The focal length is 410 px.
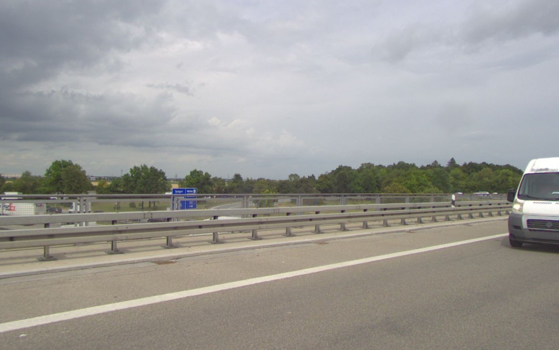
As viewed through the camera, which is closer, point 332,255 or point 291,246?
point 332,255

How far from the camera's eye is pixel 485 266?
8366 millimetres

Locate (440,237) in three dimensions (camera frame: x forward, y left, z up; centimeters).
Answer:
(1316, -492, -186)

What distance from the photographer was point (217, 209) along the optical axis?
10.2 meters

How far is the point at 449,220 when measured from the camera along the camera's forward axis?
1876 centimetres

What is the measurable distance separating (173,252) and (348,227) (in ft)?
24.3

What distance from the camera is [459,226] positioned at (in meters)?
17.3

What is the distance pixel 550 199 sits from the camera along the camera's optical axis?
36.4 feet

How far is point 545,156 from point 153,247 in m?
11.0

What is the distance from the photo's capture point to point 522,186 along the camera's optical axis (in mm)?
11928

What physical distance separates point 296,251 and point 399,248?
2.76 metres

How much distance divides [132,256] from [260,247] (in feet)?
10.7

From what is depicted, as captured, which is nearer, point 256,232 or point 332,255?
point 332,255

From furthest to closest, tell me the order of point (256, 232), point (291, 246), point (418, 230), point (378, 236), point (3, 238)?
point (418, 230) > point (378, 236) > point (256, 232) > point (291, 246) > point (3, 238)

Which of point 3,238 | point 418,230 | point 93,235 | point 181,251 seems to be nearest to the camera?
point 3,238

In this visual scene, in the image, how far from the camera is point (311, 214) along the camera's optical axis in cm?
1234

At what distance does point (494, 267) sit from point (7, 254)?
939 cm

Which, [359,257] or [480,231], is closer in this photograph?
[359,257]

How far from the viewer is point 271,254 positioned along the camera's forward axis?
30.5ft

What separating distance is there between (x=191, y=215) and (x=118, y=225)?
1939 millimetres

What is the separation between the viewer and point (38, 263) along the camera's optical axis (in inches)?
276

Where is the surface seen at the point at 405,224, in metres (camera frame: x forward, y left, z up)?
(16.42, -4.83, -1.86)

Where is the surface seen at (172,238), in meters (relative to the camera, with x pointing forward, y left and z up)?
(10.28, 2.72, -1.55)
